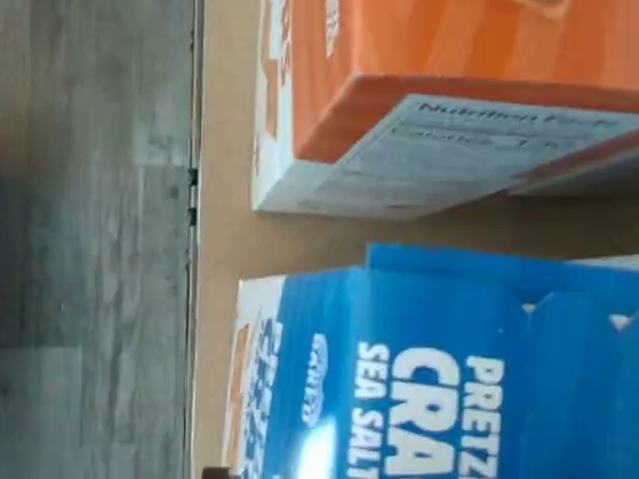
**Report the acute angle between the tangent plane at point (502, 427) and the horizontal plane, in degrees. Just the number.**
6

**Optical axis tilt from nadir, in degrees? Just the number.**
7

